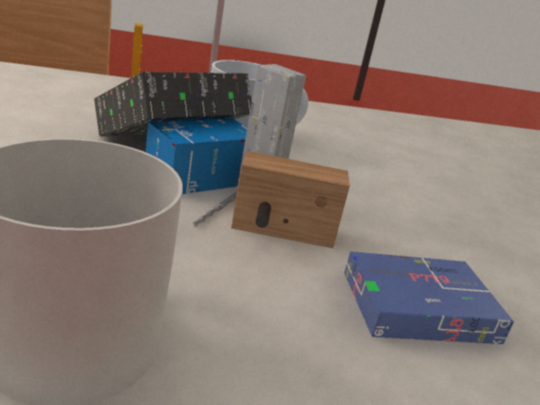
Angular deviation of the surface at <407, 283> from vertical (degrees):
90
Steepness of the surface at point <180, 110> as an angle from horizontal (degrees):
62
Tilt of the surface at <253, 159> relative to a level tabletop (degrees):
0
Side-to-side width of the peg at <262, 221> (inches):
0.4
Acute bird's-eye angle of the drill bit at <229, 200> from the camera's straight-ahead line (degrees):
19
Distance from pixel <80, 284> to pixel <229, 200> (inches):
10.3
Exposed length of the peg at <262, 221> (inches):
1.0
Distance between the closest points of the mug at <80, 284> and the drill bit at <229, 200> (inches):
3.4
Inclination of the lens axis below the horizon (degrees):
26
